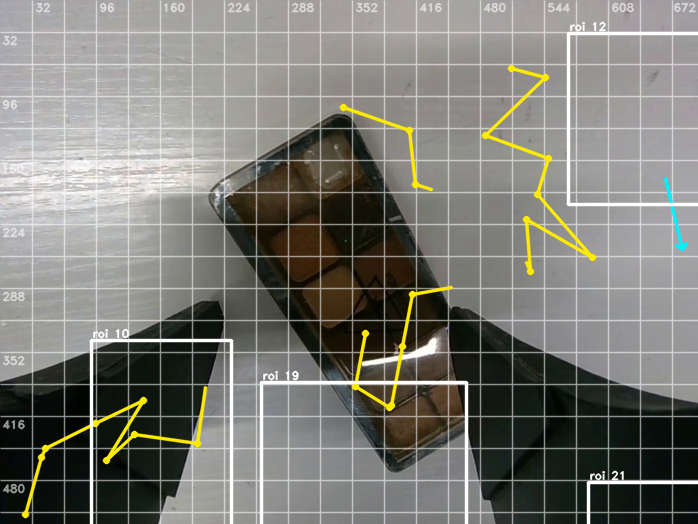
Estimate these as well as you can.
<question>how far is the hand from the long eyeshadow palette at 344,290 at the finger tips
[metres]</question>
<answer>0.010 m.</answer>
